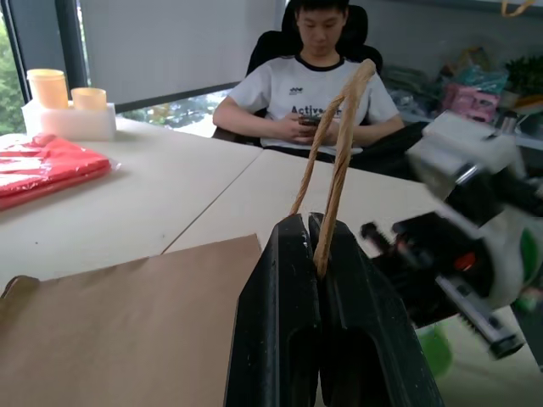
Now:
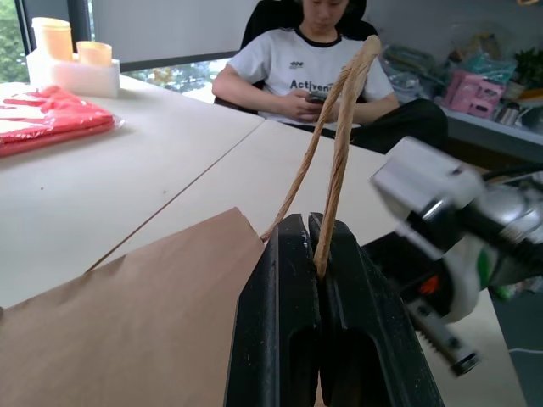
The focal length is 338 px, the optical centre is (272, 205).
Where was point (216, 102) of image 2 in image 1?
[215, 134]
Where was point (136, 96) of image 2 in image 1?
[132, 137]
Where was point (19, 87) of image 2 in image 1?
[15, 138]
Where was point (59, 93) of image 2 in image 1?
[55, 141]
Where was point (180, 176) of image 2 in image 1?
[179, 217]
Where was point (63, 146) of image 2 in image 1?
[59, 195]
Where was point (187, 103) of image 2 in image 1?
[185, 139]
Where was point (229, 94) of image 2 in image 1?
[228, 124]
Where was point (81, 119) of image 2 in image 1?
[77, 166]
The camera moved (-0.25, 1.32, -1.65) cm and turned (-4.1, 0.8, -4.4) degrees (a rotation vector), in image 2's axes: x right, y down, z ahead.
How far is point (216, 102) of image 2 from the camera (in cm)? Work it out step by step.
In image 1: (215, 134)
Lens distortion: small
Without the rotation = (215, 134) rotated by (4.1, -0.8, 4.4) degrees = (216, 104)
Parallax in y = 104 - 102 = 2 px, too small to triangulate
Estimated depth ~ 107.7 cm
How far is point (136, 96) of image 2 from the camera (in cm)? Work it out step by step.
In image 1: (132, 137)
Lens distortion: small
Without the rotation = (132, 137) rotated by (4.1, -0.8, 4.4) degrees = (131, 100)
Parallax in x = 131 - 136 = -5 px, too small to triangulate
Estimated depth ~ 68.2 cm
